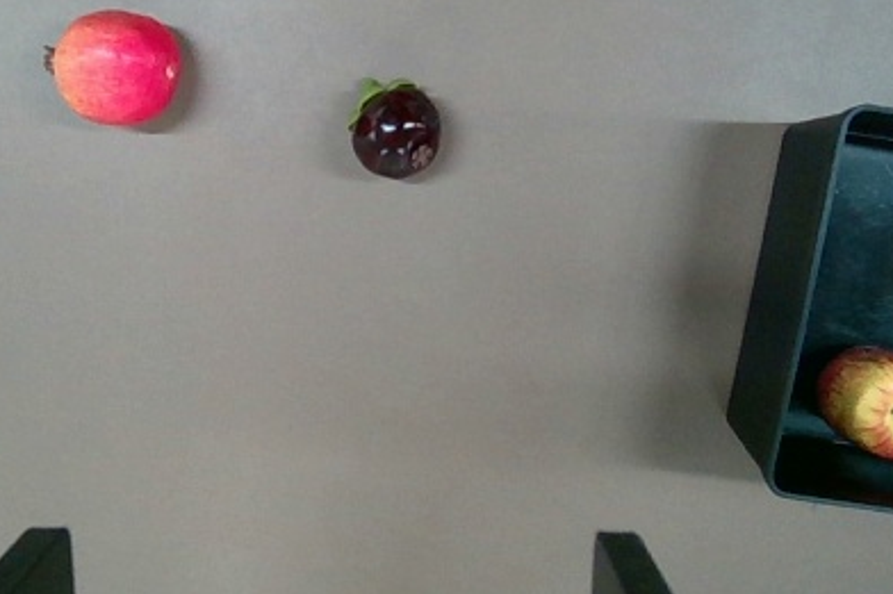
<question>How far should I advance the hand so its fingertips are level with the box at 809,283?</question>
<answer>I'd say 35.8 centimeters.</answer>
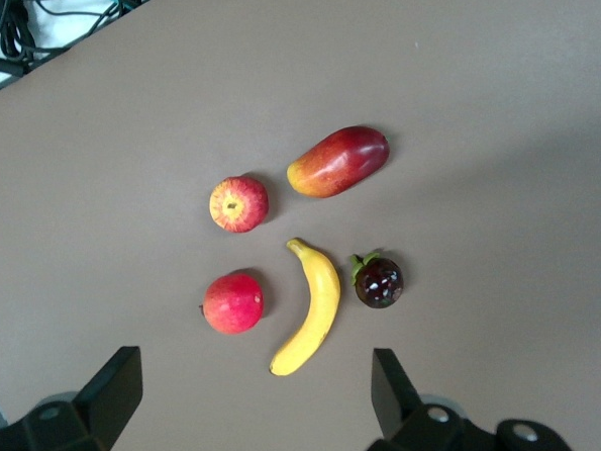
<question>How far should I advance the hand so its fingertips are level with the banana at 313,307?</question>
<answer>I'd say 32.7 centimeters.</answer>
